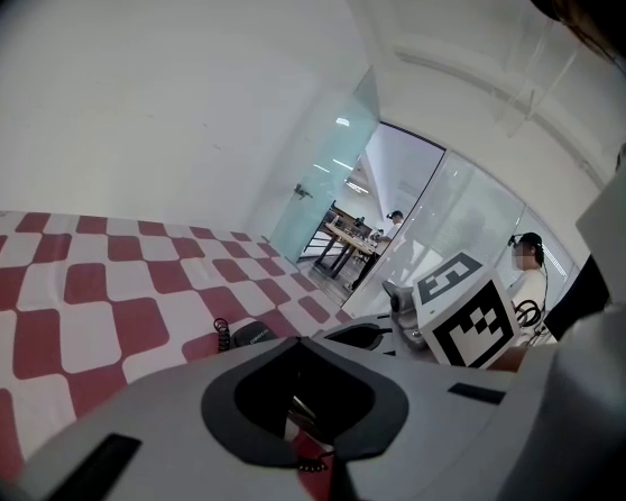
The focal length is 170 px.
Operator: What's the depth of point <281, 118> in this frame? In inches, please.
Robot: About 37 in
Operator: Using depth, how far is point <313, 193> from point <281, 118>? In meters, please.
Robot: About 0.85 m
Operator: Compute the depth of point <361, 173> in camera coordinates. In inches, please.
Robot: About 120 in
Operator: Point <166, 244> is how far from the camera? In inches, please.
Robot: About 11 in
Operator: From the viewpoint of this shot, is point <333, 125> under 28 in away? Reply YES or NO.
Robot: NO
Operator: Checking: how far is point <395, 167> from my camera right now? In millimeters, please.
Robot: About 2479 mm
